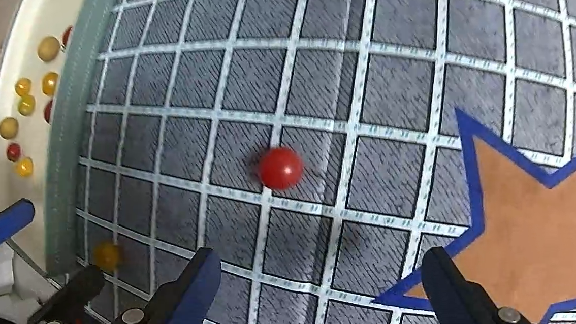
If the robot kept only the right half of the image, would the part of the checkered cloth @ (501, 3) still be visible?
yes

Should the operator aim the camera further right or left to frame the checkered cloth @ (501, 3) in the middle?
right

